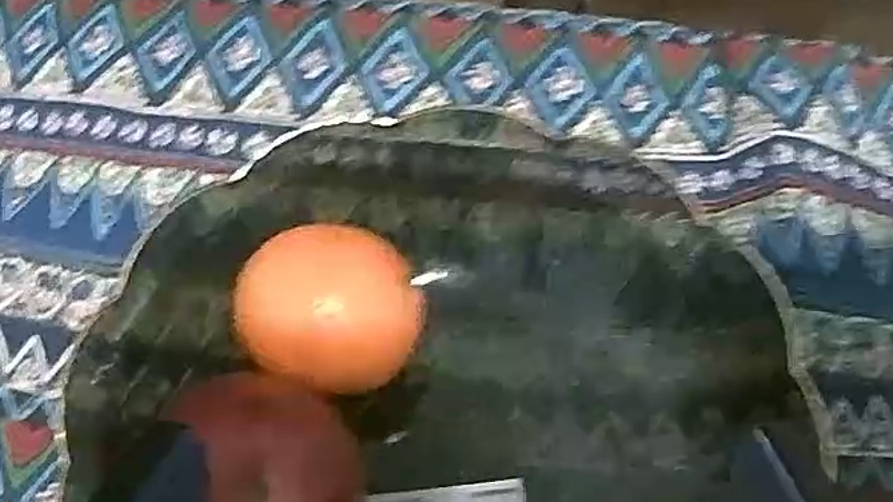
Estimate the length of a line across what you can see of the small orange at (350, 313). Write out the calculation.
Physical size ≈ 6.3 cm
Edge pixels: (239, 272), (418, 338)
Size in the image = √((418 − 239)² + (338 − 272)²) = 191 px
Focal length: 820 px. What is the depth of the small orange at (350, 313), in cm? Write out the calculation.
Distance = focal length × physical size ÷ size in the image = 820 × 6.3 ÷ 191 = 27.0 cm
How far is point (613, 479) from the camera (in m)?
0.28
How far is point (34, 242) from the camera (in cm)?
31.8
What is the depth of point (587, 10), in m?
0.53
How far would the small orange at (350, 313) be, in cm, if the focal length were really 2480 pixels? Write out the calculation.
Distance = focal length × physical size ÷ size in the image = 2480 × 6.3 ÷ 191 = 81.8 cm
